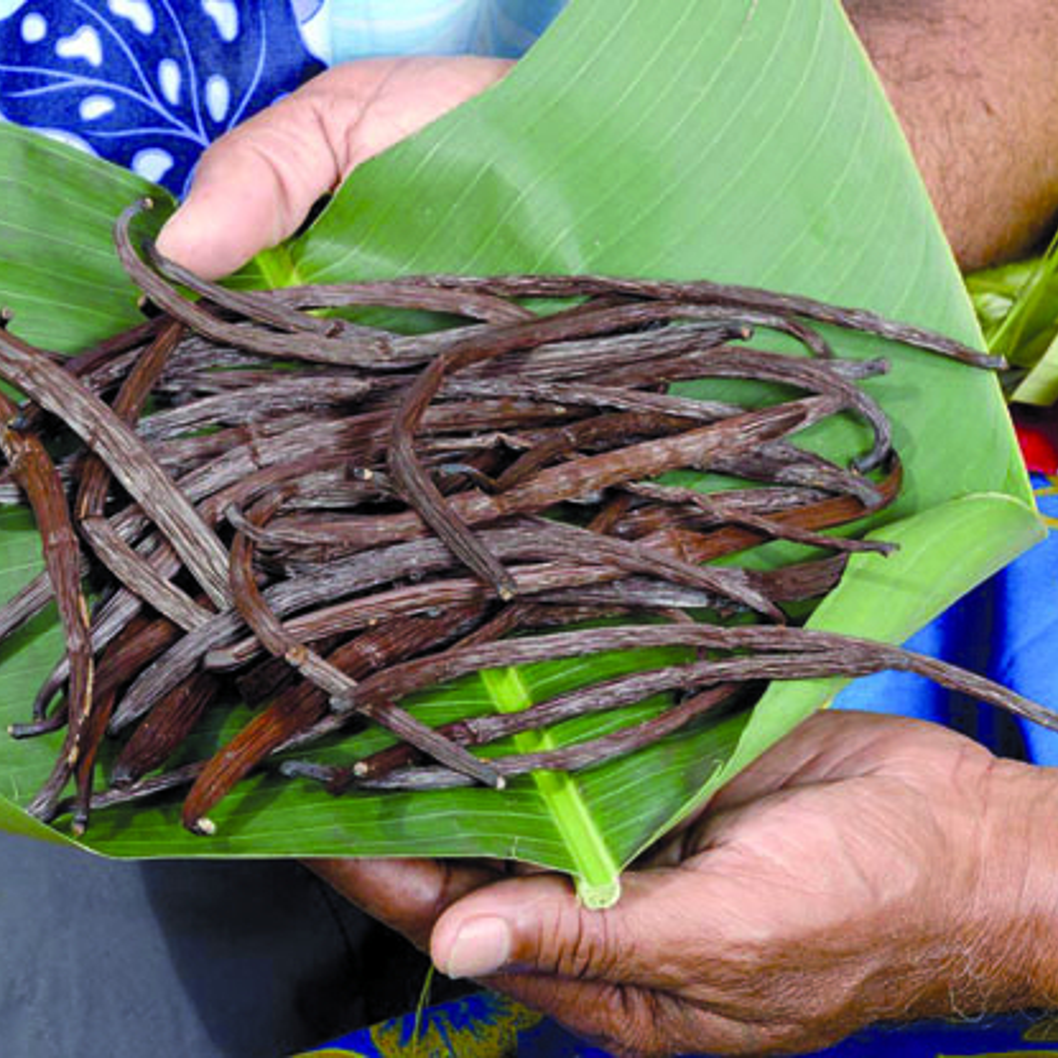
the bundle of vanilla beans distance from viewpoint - 0.48 meters
